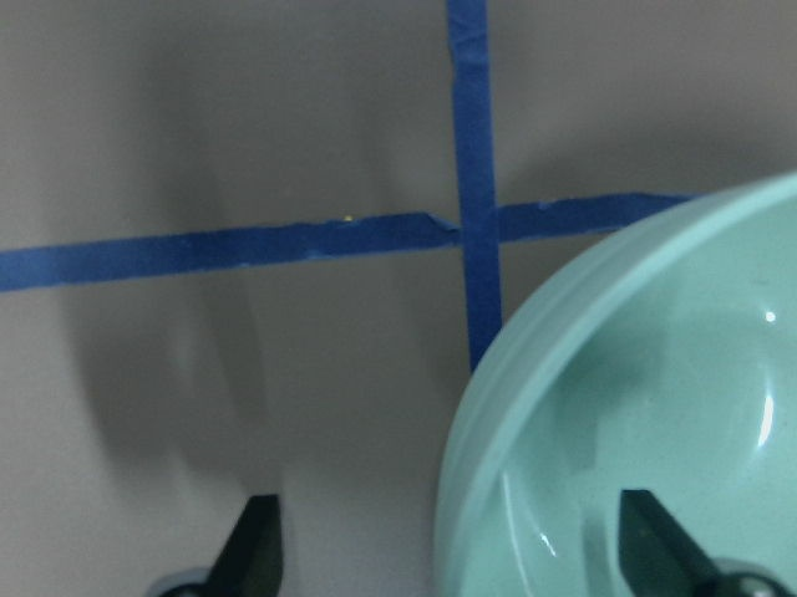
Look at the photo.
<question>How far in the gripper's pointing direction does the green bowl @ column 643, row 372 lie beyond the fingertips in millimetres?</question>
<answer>13 mm</answer>
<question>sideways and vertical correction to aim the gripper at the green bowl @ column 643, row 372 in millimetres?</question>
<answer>right by 58 mm / up by 35 mm</answer>
